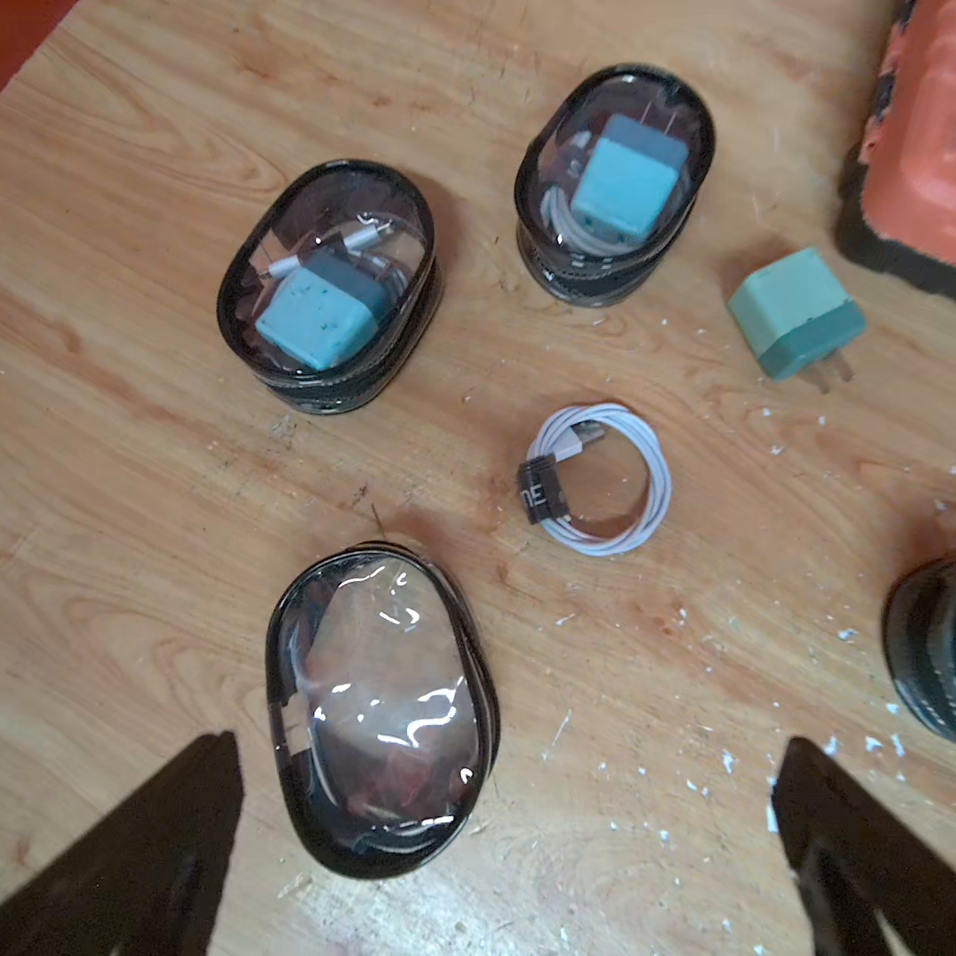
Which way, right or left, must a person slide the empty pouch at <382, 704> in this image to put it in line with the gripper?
right
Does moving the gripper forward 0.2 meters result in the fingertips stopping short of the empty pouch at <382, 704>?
nope
